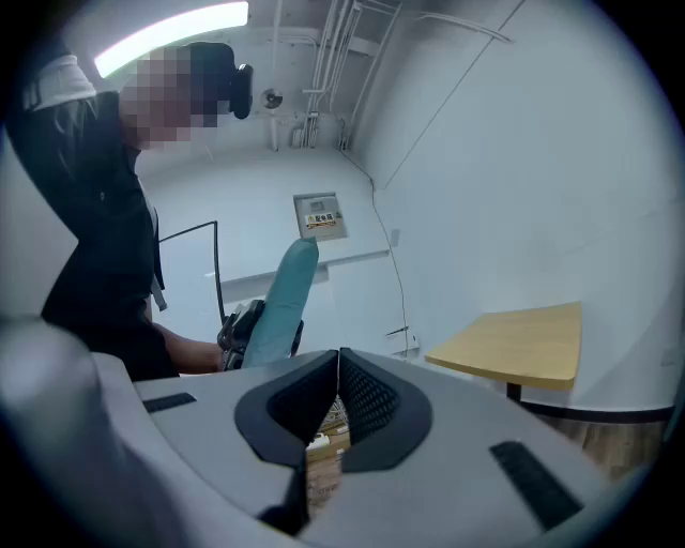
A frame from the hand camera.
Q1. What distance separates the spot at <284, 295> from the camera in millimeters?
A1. approximately 235 mm

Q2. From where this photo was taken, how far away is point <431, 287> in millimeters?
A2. approximately 1293 mm

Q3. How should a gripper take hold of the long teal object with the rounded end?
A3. Close gently around its middle and keep it steady while lifting.

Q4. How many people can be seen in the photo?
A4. One person

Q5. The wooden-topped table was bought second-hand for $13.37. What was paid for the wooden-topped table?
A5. $13.37

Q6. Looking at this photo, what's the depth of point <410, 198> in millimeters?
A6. approximately 1298 mm

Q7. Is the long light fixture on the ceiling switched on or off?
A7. The ceiling light is switched on.

